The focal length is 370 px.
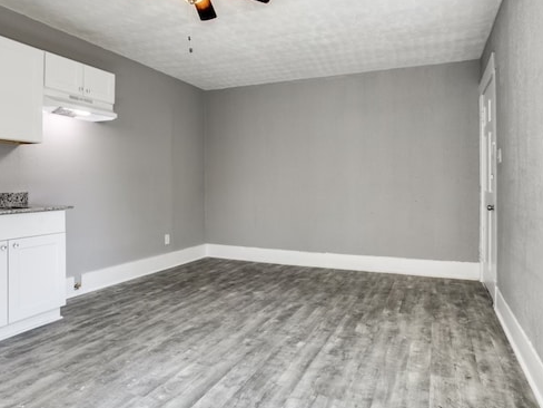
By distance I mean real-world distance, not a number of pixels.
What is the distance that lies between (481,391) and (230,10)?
329 cm

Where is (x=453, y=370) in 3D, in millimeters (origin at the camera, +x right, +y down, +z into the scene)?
(1113, 1011, 2262)

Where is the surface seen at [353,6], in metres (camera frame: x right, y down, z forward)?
(0.69, -1.67, 3.03)

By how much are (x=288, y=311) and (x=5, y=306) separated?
215cm

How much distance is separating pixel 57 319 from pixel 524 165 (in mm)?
3715

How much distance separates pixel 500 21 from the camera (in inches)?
115

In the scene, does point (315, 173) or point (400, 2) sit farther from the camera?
point (315, 173)

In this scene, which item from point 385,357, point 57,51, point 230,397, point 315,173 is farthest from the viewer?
point 315,173

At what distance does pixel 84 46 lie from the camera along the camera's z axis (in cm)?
396

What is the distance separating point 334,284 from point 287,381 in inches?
85.1

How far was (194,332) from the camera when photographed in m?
2.98

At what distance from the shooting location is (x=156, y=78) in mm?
4937

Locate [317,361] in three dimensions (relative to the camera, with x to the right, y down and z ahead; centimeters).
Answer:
(30, 101, 245)

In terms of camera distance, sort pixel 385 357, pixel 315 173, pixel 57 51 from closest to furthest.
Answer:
1. pixel 385 357
2. pixel 57 51
3. pixel 315 173

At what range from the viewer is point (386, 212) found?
4791 millimetres

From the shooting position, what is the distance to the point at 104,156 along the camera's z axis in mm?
4283

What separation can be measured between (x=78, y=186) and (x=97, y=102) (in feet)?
2.98

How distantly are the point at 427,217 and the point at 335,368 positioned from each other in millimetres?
2842

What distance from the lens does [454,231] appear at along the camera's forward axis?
4437 mm

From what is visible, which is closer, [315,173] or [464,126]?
[464,126]

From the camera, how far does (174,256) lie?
209 inches

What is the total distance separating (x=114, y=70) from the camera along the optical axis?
4318 mm
